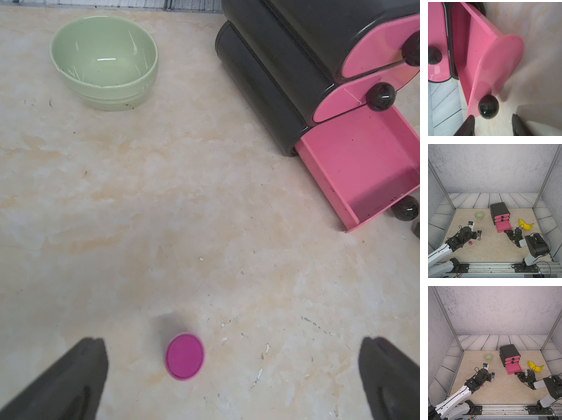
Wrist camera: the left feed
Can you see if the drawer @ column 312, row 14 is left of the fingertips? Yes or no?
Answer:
no
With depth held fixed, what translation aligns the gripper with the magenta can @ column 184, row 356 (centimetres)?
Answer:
left 3.1 centimeters; down 12.3 centimeters
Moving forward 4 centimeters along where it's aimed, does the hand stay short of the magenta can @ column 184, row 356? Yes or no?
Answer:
yes
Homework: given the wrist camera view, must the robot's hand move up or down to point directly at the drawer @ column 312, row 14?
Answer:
up
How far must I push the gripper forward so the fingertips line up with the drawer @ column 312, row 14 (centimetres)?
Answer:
approx. 22.3 centimeters
